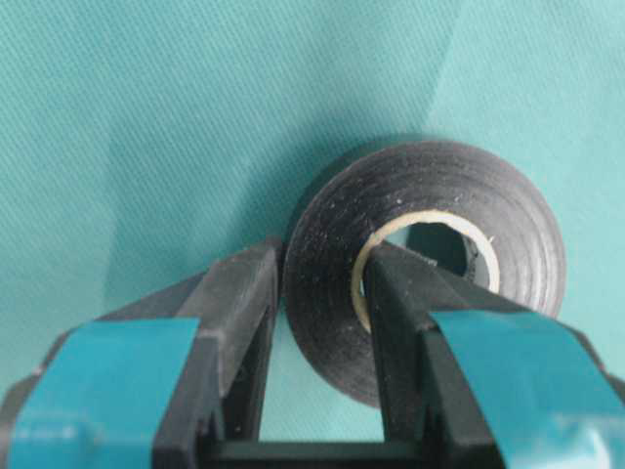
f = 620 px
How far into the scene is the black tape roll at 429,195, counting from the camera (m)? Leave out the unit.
0.144
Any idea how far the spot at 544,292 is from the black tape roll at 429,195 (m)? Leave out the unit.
0.037
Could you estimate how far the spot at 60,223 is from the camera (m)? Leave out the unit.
0.158
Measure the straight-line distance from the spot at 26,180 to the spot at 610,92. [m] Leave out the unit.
0.160
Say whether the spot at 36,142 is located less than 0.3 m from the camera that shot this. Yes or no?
Yes
